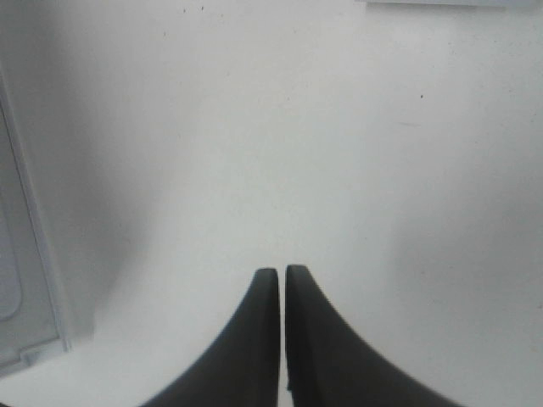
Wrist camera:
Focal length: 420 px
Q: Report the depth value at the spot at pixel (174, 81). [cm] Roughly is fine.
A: 29 centimeters from the camera.
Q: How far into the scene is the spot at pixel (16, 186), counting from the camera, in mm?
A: Maybe 322 millimeters.
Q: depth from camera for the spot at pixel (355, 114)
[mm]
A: Maybe 254 millimeters.
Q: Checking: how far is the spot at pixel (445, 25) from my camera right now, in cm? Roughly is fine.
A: 25 centimeters or so.
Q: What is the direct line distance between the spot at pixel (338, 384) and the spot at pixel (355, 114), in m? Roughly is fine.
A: Straight line: 0.21 meters.
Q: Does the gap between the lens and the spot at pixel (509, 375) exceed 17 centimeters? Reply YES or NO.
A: YES
